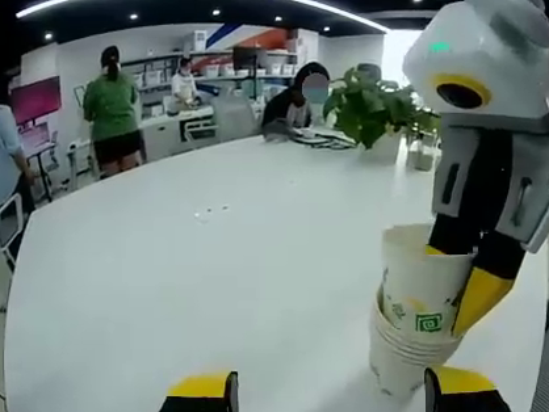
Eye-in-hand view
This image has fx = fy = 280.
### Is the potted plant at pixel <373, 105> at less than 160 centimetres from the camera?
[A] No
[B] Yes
B

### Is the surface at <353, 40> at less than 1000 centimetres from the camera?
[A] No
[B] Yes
B

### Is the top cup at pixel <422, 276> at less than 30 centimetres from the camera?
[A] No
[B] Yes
B

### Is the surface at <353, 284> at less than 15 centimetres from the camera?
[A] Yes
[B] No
B

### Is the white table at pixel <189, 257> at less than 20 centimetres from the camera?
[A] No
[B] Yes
A

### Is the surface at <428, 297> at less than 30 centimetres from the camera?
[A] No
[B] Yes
B

